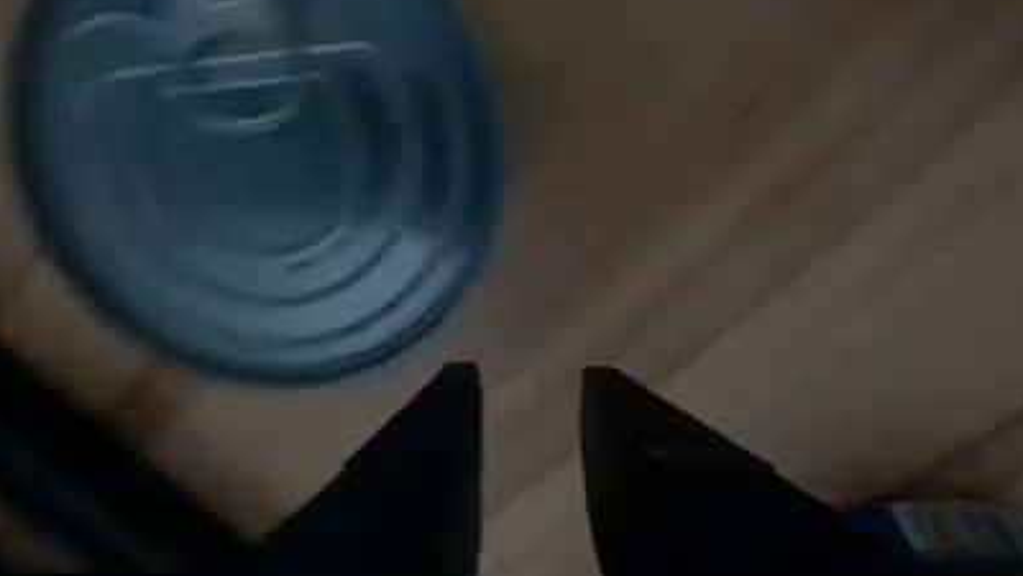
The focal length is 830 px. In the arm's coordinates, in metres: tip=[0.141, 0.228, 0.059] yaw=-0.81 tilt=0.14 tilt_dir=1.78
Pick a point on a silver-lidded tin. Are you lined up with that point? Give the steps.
Silver-lidded tin: at (254, 129)
Where the gripper would land: (556, 273)
Error right in the picture: about -0.058 m
Error up in the picture: about 0.030 m
Picture right, in the arm's axes = (cos(yaw), sin(yaw)) = (cos(-0.81), sin(-0.81)) = (0.689, -0.724)
Picture up, in the arm's axes = (-sin(yaw), cos(yaw)) = (0.724, 0.689)
Move = error right * picture right + error up * picture up = -0.058 * (0.689, -0.724) + 0.030 * (0.724, 0.689) = (-0.018, 0.063) m
New position = tip + move = (0.141, 0.228) + (-0.018, 0.063) = (0.123, 0.291) m
Length of the move = sqrt((-0.018)^2 + 0.063^2) = 0.066 m
Lined up (within 0.02 m)? 0.066 >= 0.02, so no
